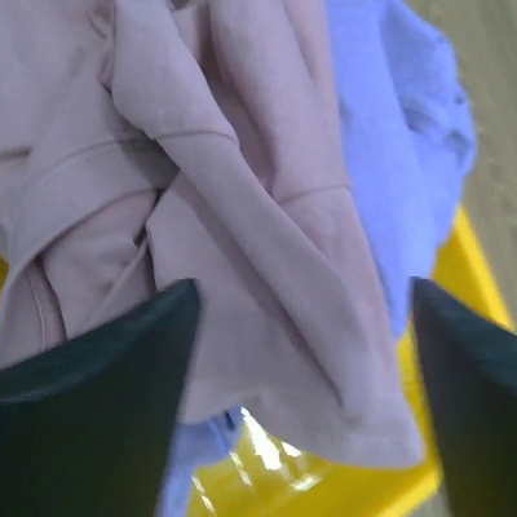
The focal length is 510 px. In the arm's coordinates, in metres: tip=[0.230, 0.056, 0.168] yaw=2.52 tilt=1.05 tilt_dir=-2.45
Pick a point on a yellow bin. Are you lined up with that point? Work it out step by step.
Yellow bin: at (273, 491)
Where the gripper would land if it went straight down: (304, 289)
Error right in the image ≈ 0.041 m (as if seen from straight overhead; perspective puts the point's pixel left of the landing spot)
Error up in the image ≈ -0.119 m
Image right, in the arm's axes = (cos(yaw), sin(yaw)) = (cos(2.52), sin(2.52)) = (-0.813, 0.582)
Image up, in the arm's axes = (-sin(yaw), cos(yaw)) = (-0.582, -0.813)
Move = error right * image right + error up * image up = 0.041 * (-0.813, 0.582) + (-0.119) * (-0.582, -0.813) = (0.036, 0.121) m
Target = tip + move = (0.230, 0.056) + (0.036, 0.121) = (0.266, 0.177) m
Distance to move = sqrt(0.036^2 + 0.121^2) = 0.126 m
Lined up (within 0.02 m)? 0.126 >= 0.02, so no
